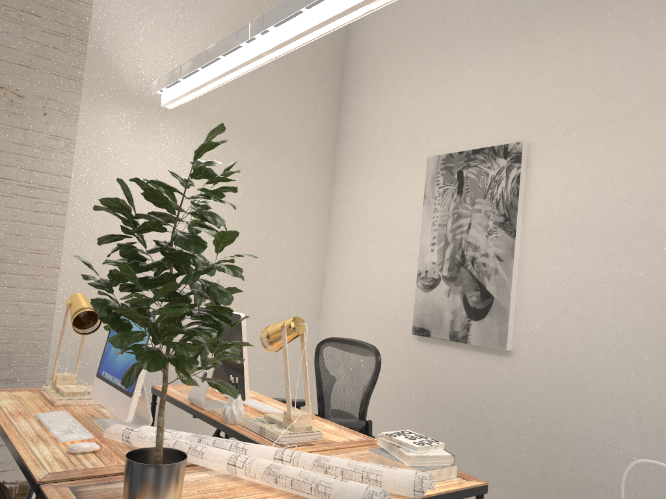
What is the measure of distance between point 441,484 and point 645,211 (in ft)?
5.47

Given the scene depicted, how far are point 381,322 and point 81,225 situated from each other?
2.07m

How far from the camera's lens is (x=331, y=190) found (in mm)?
4713

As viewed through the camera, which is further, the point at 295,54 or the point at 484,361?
the point at 295,54

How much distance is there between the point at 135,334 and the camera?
4.44 feet

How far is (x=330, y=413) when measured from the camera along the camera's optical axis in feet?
11.5

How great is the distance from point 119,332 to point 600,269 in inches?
92.8

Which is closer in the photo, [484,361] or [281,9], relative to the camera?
[281,9]

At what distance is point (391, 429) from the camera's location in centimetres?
389

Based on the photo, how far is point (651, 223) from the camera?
2714mm

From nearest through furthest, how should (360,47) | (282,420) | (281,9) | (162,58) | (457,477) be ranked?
(457,477), (281,9), (282,420), (162,58), (360,47)

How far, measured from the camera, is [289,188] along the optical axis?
14.6 ft

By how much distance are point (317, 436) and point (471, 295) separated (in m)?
1.44

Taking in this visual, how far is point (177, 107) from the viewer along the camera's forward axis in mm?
3902

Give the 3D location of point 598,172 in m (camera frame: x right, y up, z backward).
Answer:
(1.36, 0.44, -2.94)

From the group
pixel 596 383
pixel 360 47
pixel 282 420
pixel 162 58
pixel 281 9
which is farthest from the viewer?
pixel 360 47

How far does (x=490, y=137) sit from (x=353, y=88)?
4.98ft

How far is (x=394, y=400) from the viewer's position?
3901 millimetres

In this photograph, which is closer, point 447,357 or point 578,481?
point 578,481

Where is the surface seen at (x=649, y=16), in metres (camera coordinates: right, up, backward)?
(1.55, 1.19, -2.83)

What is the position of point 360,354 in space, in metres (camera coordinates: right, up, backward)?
(0.16, -0.56, -3.38)

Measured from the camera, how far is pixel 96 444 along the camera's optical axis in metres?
2.01

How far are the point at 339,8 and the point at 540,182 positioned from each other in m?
1.64
